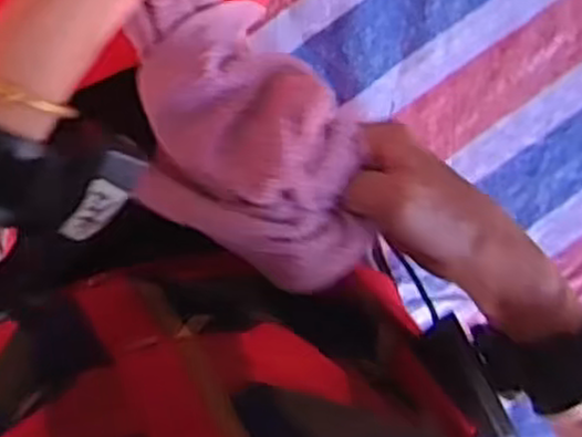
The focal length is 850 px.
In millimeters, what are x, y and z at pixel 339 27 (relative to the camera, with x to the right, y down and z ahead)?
(60, -237, 1043)

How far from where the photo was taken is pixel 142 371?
1.237ft

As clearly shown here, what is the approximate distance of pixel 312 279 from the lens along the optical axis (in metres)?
0.44

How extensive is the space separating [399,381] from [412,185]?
0.316 feet

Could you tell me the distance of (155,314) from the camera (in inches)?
17.50

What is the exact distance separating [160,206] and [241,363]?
3.87 inches

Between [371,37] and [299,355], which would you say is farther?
[371,37]

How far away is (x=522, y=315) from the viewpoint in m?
0.45

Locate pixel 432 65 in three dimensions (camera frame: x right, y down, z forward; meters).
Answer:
(0.179, -0.195, 1.082)

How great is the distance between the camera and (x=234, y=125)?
411mm

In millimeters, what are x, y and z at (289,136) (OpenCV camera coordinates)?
(-1, -39, 401)

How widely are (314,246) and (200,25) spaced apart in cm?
12.2

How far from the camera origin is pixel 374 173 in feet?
1.42

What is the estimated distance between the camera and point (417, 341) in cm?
48.0

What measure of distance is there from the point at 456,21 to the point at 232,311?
74.8 centimetres

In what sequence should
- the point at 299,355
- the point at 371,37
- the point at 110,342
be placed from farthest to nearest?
the point at 371,37 > the point at 110,342 > the point at 299,355

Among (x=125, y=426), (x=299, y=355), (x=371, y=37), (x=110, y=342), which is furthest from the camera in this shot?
(x=371, y=37)

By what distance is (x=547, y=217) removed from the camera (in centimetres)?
115.2

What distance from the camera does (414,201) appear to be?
0.42 metres

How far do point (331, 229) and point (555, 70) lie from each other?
77.3 centimetres

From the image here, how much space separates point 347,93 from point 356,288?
59.8cm

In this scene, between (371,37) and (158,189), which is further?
(371,37)
